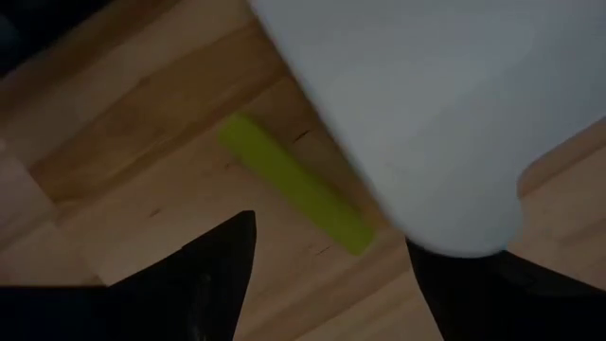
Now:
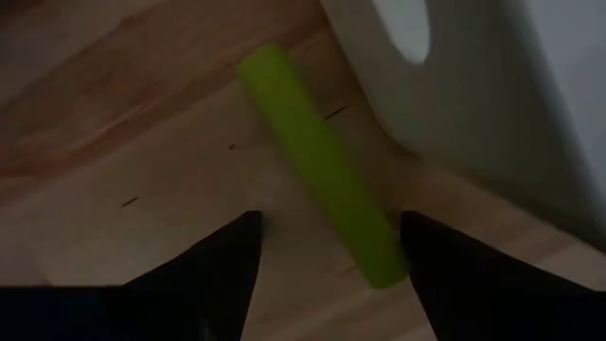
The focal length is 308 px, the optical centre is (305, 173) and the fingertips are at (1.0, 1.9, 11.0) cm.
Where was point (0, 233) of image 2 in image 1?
[61, 241]
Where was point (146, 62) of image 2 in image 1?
[157, 110]
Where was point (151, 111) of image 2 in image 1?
[164, 145]
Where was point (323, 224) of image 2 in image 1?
[300, 217]
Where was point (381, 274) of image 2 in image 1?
[356, 245]
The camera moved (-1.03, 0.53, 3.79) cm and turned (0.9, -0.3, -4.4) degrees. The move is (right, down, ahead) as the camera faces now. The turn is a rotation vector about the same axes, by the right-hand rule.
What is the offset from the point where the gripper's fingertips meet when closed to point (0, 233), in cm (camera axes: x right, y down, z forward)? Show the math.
Match in image 1: (61, 241)
Lens distortion: small
Corrected for the turn = (61, 241) rotated by (-0.9, 0.3, 4.4) degrees = (58, 227)
Disparity in x = 58 - 0 = 58 px
Pixels from centre = 58 - 305 = -247 px
Depth = (focal length * move right - pixels from centre * move ahead) / disparity = (308 * (-1.03) - (-247) * 3.79) / 58 = (-317.24 - (-936.13)) / 58 = 618.89 / 58 = 10.7 cm
Right of the camera = (x - centre x) * depth / focal length = (0 - 305) * 10.7 / 308 = -10.6 cm
Down from the camera = (y - centre y) * depth / focal length = (233 - 173) * 10.7 / 308 = 2.1 cm
From the fingertips = (right, down, depth) - fingertips = (-10.6, 2.1, 10.7) - (1.0, 1.9, 11.0) = (-11.6, 0.2, -0.3) cm
Between the fingers? no
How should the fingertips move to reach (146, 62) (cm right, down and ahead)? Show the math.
Match in image 1: (157, 110)
Lens distortion: small
Corrected for the turn = (157, 110) rotated by (-0.9, 0.3, 4.4) degrees = (165, 104)
Disparity in y = 104 - 62 = 42 px
Pixels from centre = 104 - 173 = -69 px
Depth = (focal length * move down - pixels from centre * move ahead) / disparity = (308 * 0.53 - (-69) * 3.79) / 42 = (163.24 - (-261.51)) / 42 = 424.75 / 42 = 10.1 cm
Right of the camera = (x - centre x) * depth / focal length = (146 - 305) * 10.1 / 308 = -5.2 cm
Down from the camera = (y - centre y) * depth / focal length = (62 - 173) * 10.1 / 308 = -3.6 cm
From the fingertips = (right, down, depth) - fingertips = (-5.2, -3.6, 10.1) - (1.0, 1.9, 11.0) = (-6.2, -5.5, -0.9) cm
Between the fingers? no
